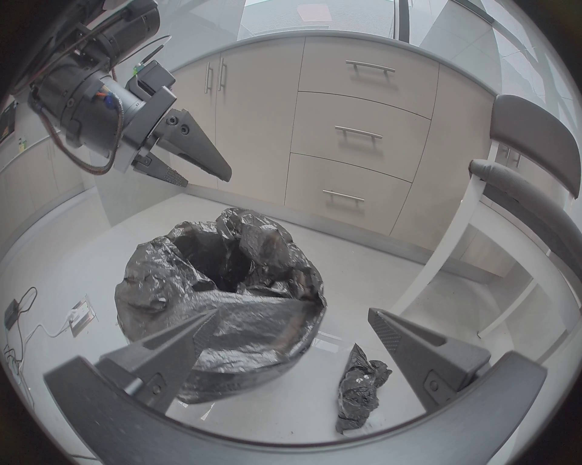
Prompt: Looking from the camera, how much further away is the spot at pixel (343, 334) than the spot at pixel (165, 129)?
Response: 28.0cm

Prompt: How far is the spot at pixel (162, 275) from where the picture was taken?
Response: 12.9cm

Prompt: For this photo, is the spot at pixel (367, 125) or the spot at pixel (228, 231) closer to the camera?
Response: The spot at pixel (228, 231)

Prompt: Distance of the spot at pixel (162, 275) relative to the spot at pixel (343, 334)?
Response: 41.0cm

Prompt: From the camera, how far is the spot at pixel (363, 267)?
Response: 57.6cm

